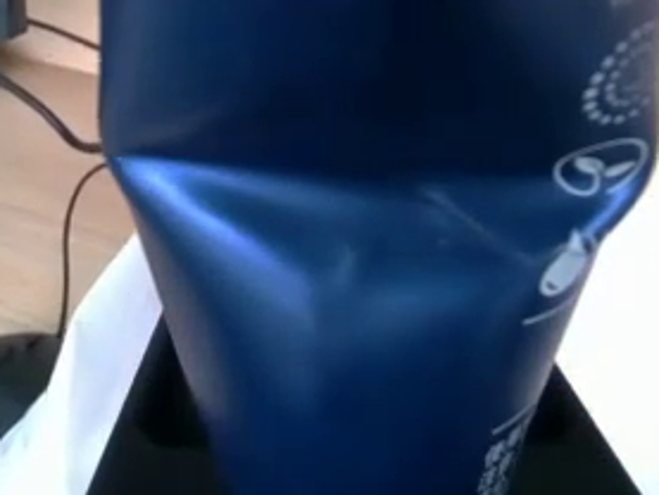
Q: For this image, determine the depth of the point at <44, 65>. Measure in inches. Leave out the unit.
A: 19.7
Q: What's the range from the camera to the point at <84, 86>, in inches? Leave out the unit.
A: 19.2
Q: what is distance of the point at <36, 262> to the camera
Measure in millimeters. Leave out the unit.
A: 366
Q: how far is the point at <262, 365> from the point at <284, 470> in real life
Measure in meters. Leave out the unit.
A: 0.010
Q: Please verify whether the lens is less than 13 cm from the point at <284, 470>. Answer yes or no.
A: Yes
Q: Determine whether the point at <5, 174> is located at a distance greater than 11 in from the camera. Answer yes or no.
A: Yes
